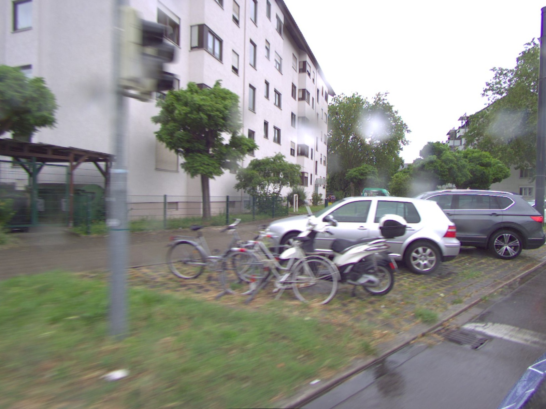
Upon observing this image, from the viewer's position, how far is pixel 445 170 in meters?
23.0

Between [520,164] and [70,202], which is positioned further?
[520,164]

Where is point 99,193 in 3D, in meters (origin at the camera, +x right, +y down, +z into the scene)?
(-6.01, -0.36, 11.65)

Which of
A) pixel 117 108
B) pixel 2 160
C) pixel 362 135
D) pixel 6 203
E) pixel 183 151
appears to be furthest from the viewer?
pixel 362 135

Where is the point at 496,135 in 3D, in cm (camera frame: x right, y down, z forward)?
(2819, -845, 4319)

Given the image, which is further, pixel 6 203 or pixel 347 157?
pixel 347 157

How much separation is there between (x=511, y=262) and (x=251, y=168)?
12850mm

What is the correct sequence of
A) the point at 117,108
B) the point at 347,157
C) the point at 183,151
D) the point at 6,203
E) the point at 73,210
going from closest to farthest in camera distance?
the point at 117,108
the point at 6,203
the point at 73,210
the point at 183,151
the point at 347,157

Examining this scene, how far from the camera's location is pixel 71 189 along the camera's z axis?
10967 millimetres

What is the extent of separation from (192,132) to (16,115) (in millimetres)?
5188

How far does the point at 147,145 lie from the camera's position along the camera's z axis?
1370 cm

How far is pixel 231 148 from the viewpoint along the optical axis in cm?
1224

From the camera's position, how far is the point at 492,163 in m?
25.5

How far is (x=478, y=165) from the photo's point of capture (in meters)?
25.3

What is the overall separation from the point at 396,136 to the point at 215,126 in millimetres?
52067

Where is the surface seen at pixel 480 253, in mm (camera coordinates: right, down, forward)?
(5435, 1238, 8995)

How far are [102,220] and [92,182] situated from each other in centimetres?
266

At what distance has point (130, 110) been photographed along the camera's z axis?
307 centimetres

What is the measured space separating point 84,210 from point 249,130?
12.4 metres

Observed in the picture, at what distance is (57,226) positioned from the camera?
451 inches

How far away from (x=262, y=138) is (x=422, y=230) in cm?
1784

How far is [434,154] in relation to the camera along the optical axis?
75.1 ft

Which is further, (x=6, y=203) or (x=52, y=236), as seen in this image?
(x=52, y=236)
